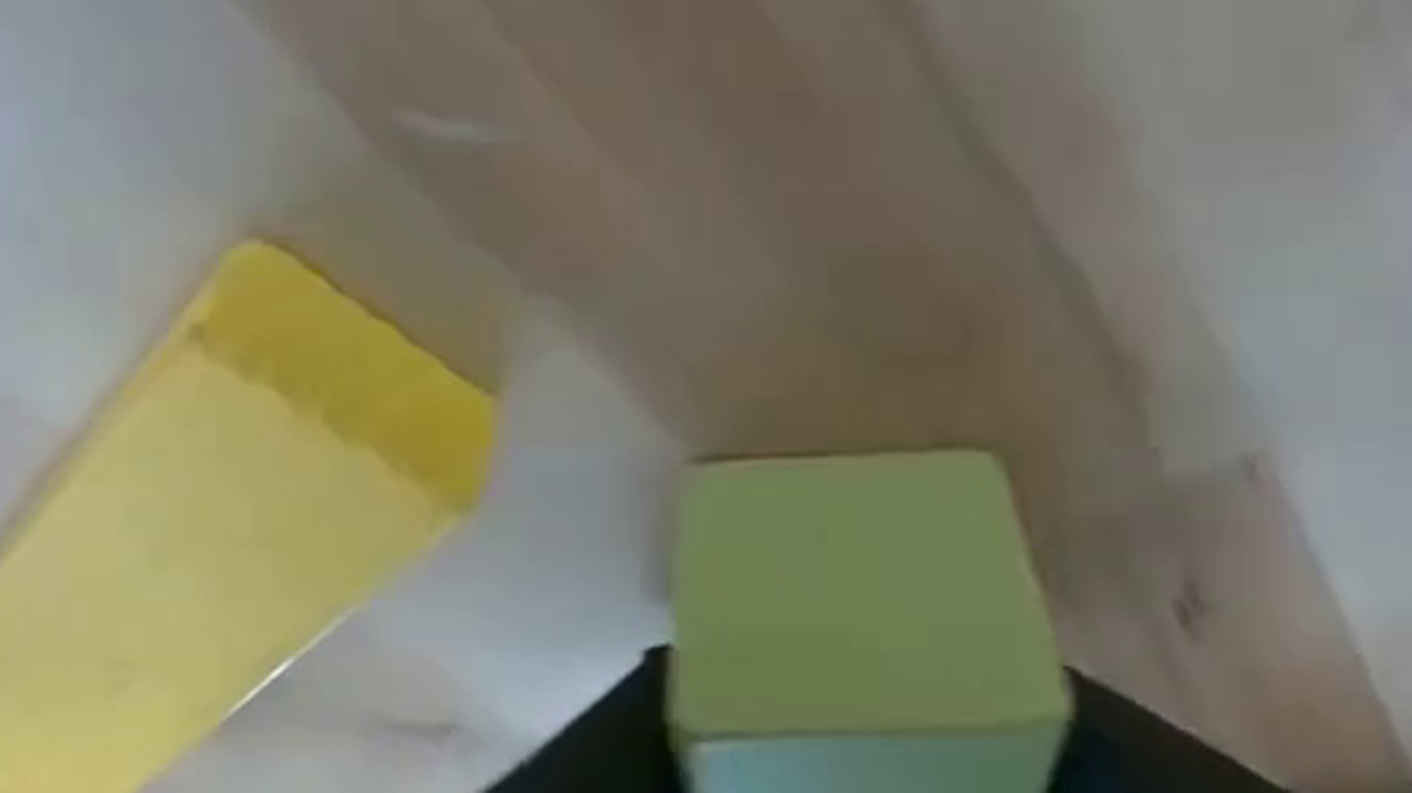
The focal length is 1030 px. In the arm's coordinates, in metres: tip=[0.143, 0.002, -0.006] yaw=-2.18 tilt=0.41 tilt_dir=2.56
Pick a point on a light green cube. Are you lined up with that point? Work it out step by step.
Light green cube: at (870, 712)
Where the gripper would land: (837, 697)
Error right in the picture ≈ -0.001 m
Error up in the picture ≈ 0.024 m
Picture right, in the arm's axes = (cos(yaw), sin(yaw)) = (cos(-2.18), sin(-2.18)) = (-0.572, -0.820)
Picture up, in the arm's axes = (-sin(yaw), cos(yaw)) = (0.820, -0.572)
Move = error right × picture right + error up × picture up = -0.001 × (-0.572, -0.820) + 0.024 × (0.820, -0.572) = (0.020, -0.013) m
Target = tip + move = (0.143, 0.002) + (0.020, -0.013) = (0.163, -0.011) m
Length of the move = √(0.020² + (-0.013)²) = 0.024 m
Lined up (within 0.02 m)? 0.024 ≥ 0.02, so no
